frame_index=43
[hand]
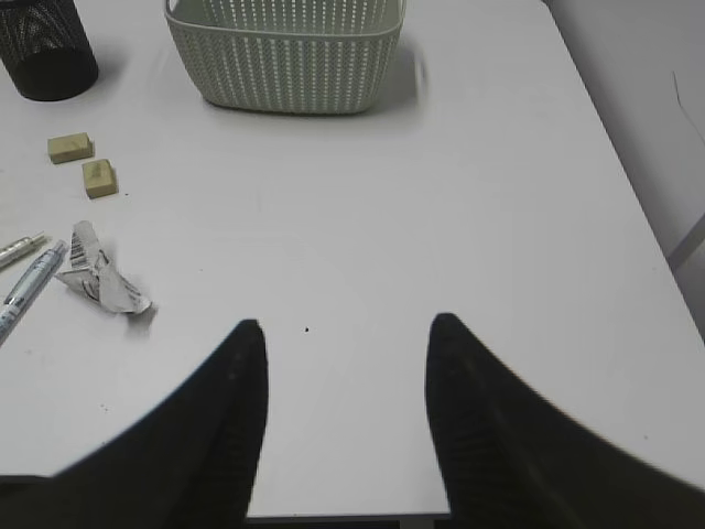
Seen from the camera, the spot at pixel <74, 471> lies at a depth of 6.6 centimeters.
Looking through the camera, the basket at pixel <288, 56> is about 45.1 centimeters away.
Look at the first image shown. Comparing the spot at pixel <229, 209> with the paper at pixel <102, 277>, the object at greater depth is the spot at pixel <229, 209>.
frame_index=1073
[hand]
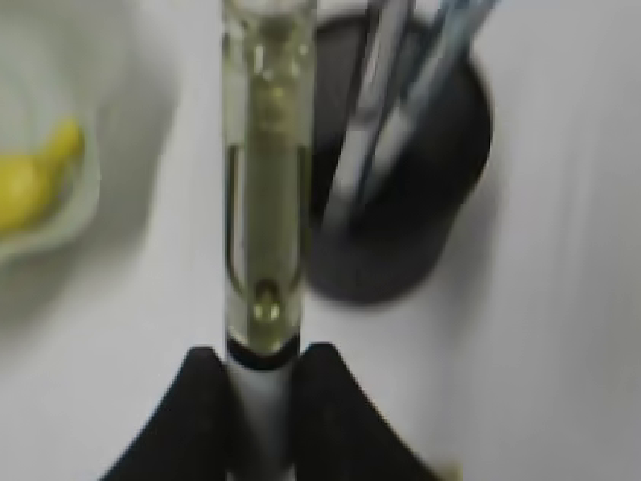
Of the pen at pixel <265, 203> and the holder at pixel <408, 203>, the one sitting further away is the holder.
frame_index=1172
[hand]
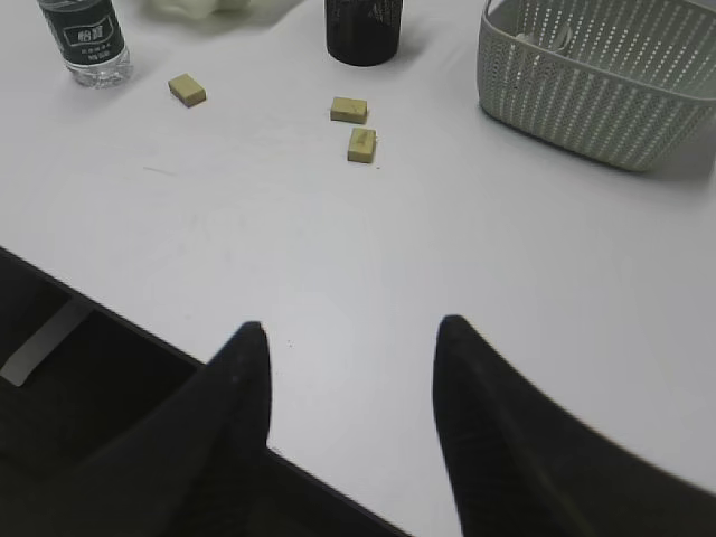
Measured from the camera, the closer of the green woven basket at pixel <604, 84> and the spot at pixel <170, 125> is the green woven basket at pixel <604, 84>.
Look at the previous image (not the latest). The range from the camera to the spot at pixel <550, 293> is 35.5 centimeters.
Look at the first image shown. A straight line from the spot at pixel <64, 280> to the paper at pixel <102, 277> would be 3.1 centimeters long.
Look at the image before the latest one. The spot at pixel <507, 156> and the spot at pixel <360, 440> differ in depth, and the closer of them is the spot at pixel <360, 440>.
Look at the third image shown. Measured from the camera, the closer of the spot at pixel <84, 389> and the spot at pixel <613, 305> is the spot at pixel <613, 305>.
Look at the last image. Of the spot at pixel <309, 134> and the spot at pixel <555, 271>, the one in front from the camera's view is the spot at pixel <555, 271>.
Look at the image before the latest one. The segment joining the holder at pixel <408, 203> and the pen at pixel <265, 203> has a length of 19.4 centimeters.
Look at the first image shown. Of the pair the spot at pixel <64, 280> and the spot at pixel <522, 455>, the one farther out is the spot at pixel <64, 280>.
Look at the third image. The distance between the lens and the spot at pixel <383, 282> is 40.1 centimeters.
